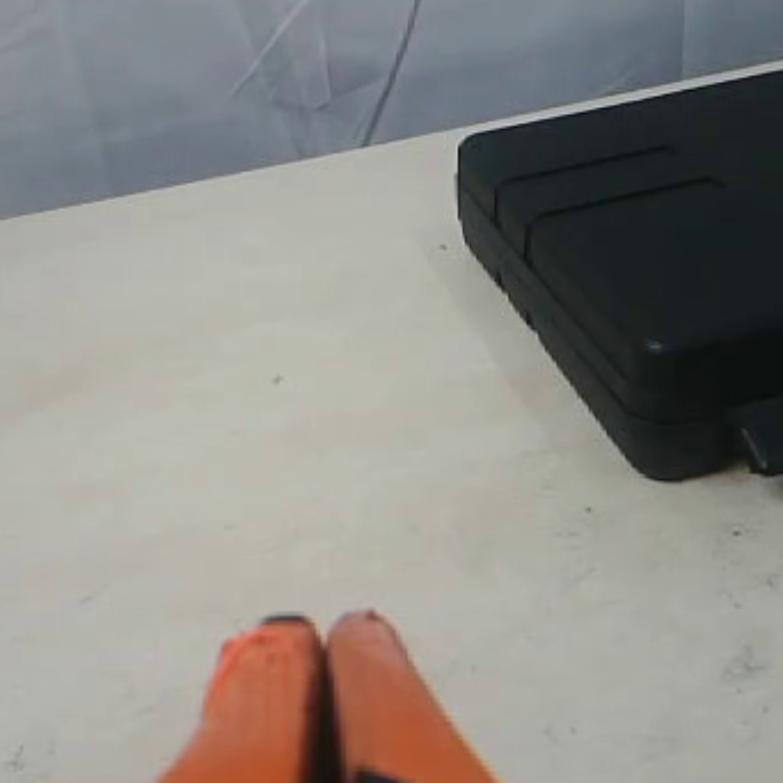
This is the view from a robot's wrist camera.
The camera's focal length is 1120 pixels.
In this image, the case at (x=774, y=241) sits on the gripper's right.
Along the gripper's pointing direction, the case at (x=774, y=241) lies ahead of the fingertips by 29.8 centimeters.
